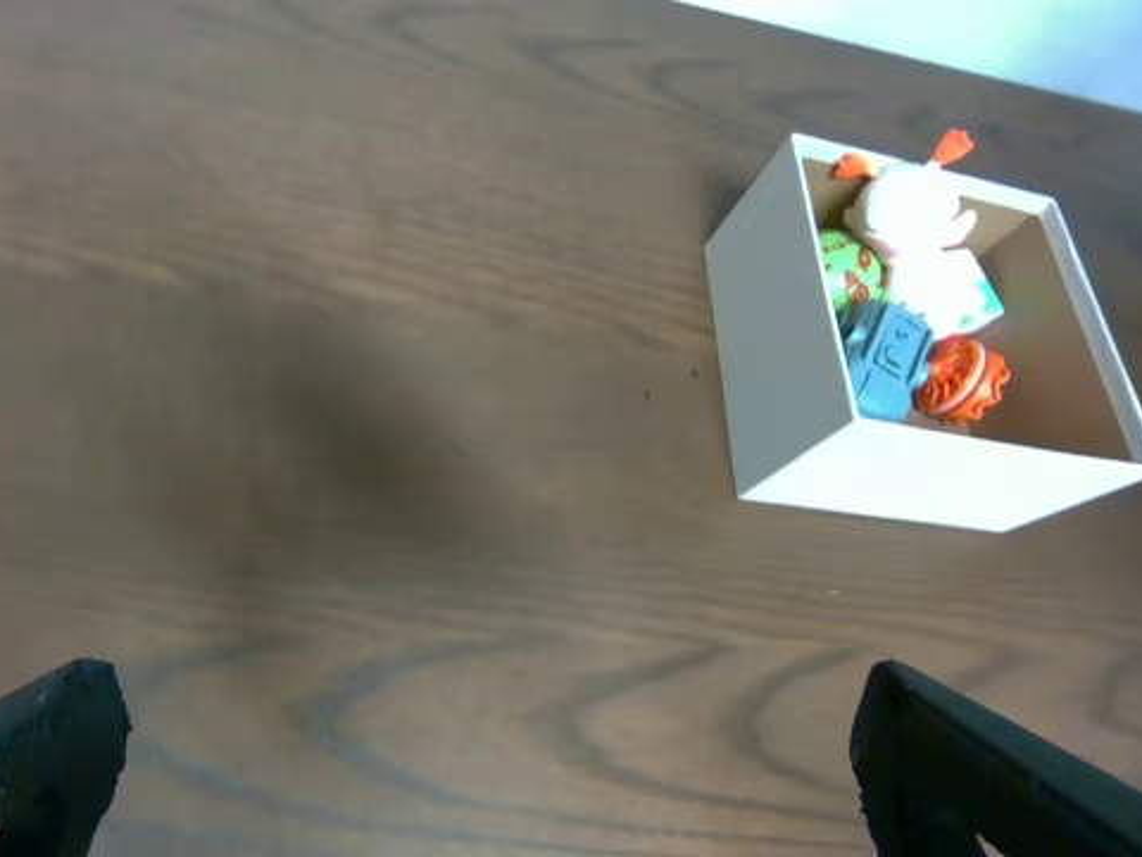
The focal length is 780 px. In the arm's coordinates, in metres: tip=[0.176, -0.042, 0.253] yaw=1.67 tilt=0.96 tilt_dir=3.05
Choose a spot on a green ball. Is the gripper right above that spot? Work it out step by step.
Green ball: at (848, 260)
Spot straight below the gripper: (307, 790)
Gap right in the image ~ 0.272 m
Gap up in the image ~ 0.282 m
Image right, in the arm's axes = (cos(yaw), sin(yaw)) = (cos(1.67), sin(1.67)) = (-0.099, 0.995)
Image up, in the arm's axes = (-sin(yaw), cos(yaw)) = (-0.995, -0.099)
Move = gap right * image right + gap up * image up = 0.272 * (-0.099, 0.995) + 0.282 * (-0.995, -0.099) = (-0.308, 0.243) m
Goal = tip + move = (0.176, -0.042) + (-0.308, 0.243) = (-0.132, 0.201) m
Length of the move = sqrt((-0.308)**2 + 0.243**2) = 0.392 m
Lined up (within 0.02 m)? 0.392 >= 0.02, so no
